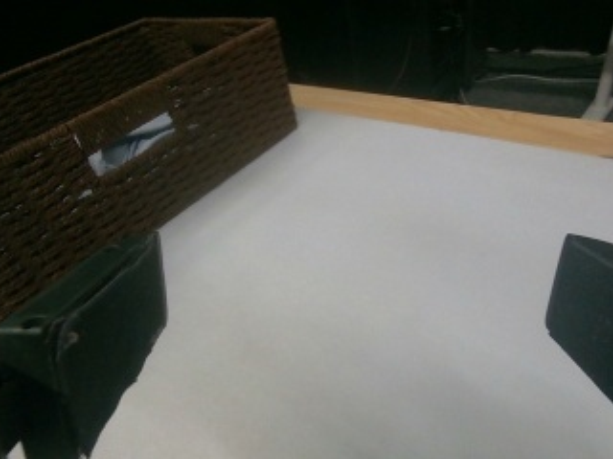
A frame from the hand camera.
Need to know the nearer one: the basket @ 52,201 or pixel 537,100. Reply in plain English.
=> Between pixel 537,100 and the basket @ 52,201, the nearer to the camera turns out to be the basket @ 52,201.
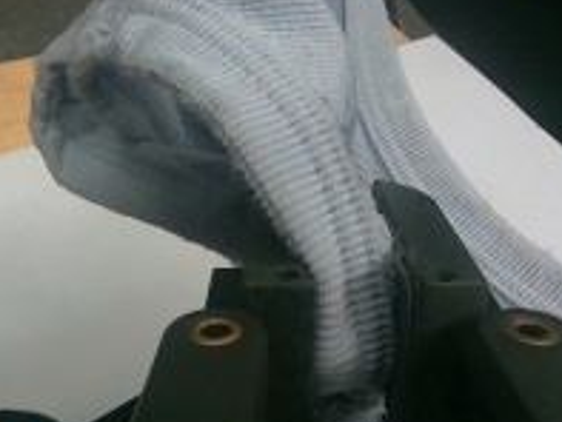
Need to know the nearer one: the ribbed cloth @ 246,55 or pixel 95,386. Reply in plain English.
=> Between pixel 95,386 and the ribbed cloth @ 246,55, the nearer to the camera turns out to be the ribbed cloth @ 246,55.
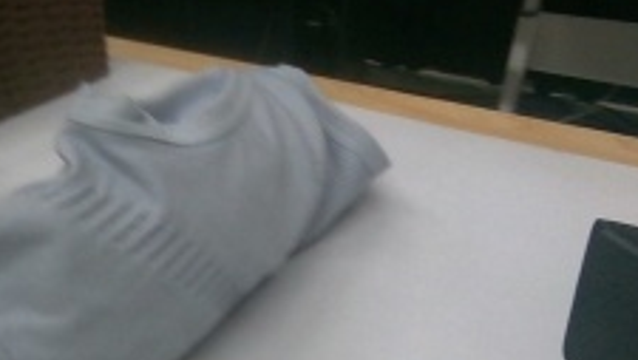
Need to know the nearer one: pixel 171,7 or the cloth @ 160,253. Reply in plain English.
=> Between the cloth @ 160,253 and pixel 171,7, the nearer to the camera turns out to be the cloth @ 160,253.
